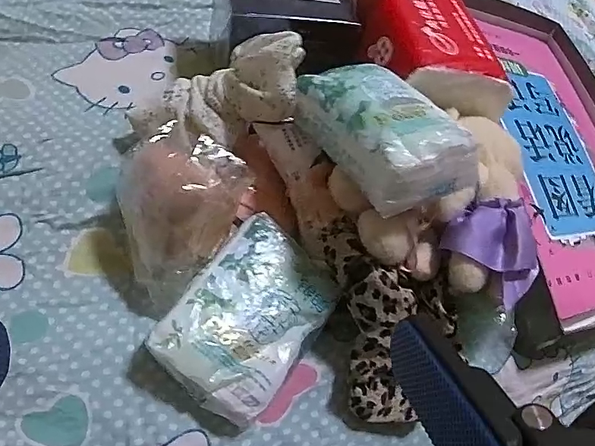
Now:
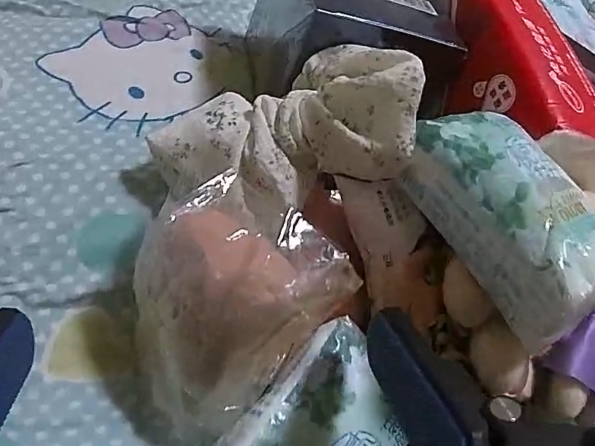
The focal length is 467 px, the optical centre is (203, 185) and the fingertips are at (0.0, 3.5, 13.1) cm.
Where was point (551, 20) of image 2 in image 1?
out of view
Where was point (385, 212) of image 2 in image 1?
[288, 142]
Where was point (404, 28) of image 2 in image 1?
[303, 16]
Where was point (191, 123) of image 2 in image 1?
[152, 99]
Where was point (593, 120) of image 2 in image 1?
[470, 59]
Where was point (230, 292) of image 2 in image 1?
[169, 188]
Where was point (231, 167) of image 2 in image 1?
[174, 120]
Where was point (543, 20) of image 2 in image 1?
out of view
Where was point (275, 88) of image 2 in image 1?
[211, 71]
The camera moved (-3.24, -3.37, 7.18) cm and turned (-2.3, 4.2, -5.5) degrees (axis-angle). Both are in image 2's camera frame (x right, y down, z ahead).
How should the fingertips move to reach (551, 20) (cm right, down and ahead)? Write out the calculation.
Same point in image 1: out of view, so can't triangulate
Estimated depth ≈ 17.7 cm
Right of the camera ≈ 17.6 cm
Down from the camera ≈ -8.4 cm
Offset = (right, down, depth) - fingertips = (17.6, -8.4, 17.7) - (0.0, 3.5, 13.1) = (17.6, -11.9, 4.6) cm
Between the fingers? no
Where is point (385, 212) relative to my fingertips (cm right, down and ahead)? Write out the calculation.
Same point in image 1: (288, 142)
Lens distortion: small
Without the rotation = (288, 142) rotated by (2.3, -4.2, 5.5) degrees = (258, 130)
Disparity in x = 258 - 385 = -127 px
Pixels from centre = 258 - 203 = 55 px
Depth = (focal length * move right - pixels from centre * move ahead) / disparity = (467 * (-3.24) - 55 * 7.18) / (-127) = (-1513.08 - 394.9) / (-127) = -1907.98 / (-127) = 15.0 cm
Right of the camera ≈ 6.2 cm
Down from the camera ≈ 0.9 cm
Offset = (right, down, depth) - fingertips = (6.2, 0.9, 15.0) - (0.0, 3.5, 13.1) = (6.2, -2.6, 1.9) cm
Between the fingers? no
